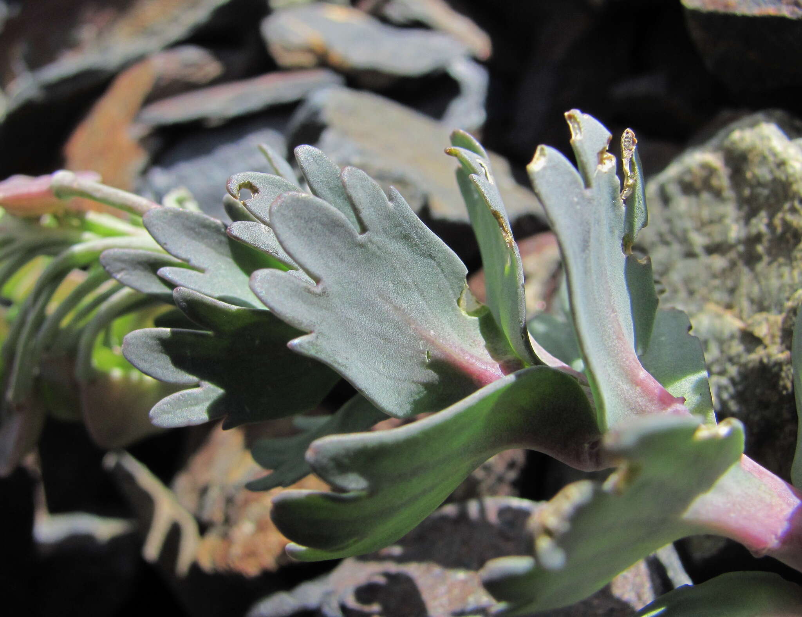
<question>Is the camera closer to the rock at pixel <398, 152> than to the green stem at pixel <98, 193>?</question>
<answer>No</answer>
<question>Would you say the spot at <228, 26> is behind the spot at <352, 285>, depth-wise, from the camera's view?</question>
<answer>Yes</answer>
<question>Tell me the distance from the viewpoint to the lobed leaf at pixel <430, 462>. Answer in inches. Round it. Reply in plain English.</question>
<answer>Close to 2 inches.</answer>
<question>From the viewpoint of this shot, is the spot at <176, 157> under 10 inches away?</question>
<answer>Yes</answer>
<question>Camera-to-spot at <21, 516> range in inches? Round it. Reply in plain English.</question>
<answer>About 4 inches from the camera.</answer>
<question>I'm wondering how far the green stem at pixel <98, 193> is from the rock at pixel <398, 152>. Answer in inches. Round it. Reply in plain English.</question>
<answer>That's roughly 2 inches.</answer>
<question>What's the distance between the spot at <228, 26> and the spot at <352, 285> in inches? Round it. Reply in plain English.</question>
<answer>Around 4 inches.</answer>
